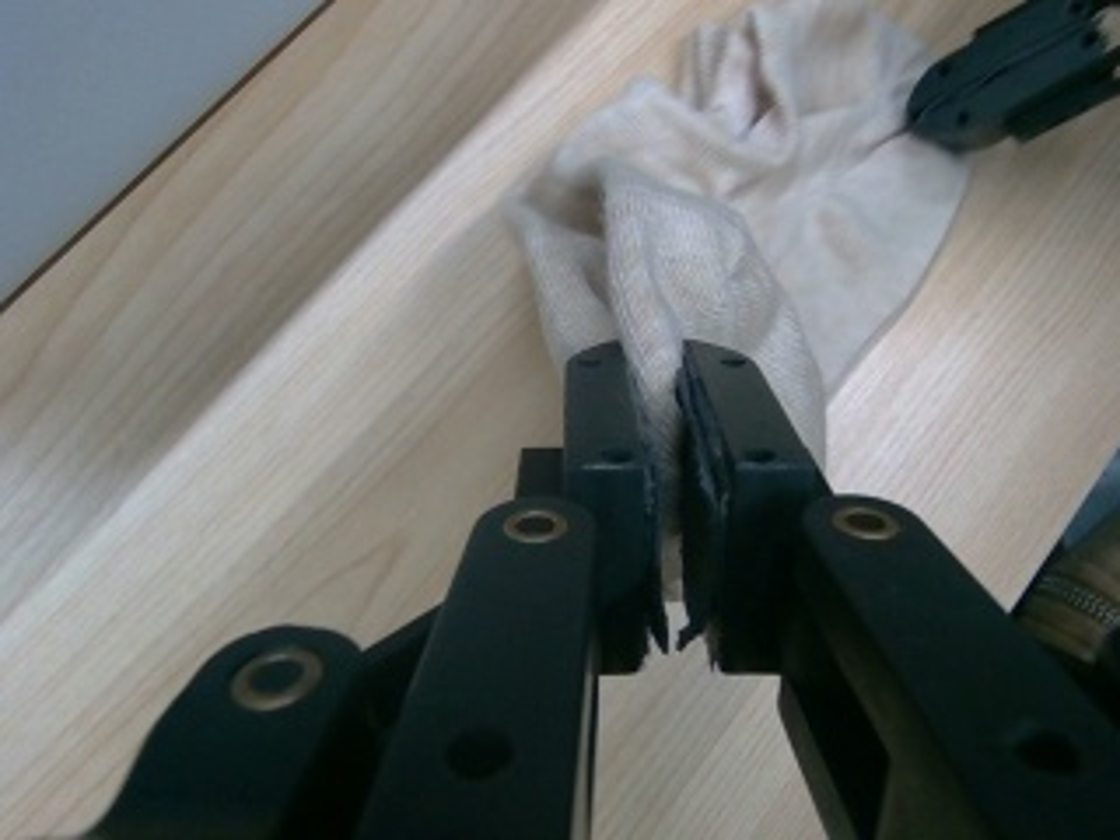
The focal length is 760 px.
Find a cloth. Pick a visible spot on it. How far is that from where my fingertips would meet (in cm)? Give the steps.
Where the fingertips would meet: pixel (667, 470), depth ≈ 11.4 cm
Cloth: pixel (656, 239), depth ≈ 12.7 cm
Ahead = object depth - fingertip depth = 12.7 - 11.4 = 1.3 cm
Right of the fingertips ≈ -0.1 cm
Down from the fingertips ≈ -3.8 cm
Total distance = sqrt(ahead^2 + right^2 + down^2) = sqrt(1.3^2 + (-0.1)^2 + (-3.8)^2) = 4.0 cm
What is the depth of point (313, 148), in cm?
17.3
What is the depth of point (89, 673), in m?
0.154
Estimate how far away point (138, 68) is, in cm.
14.3
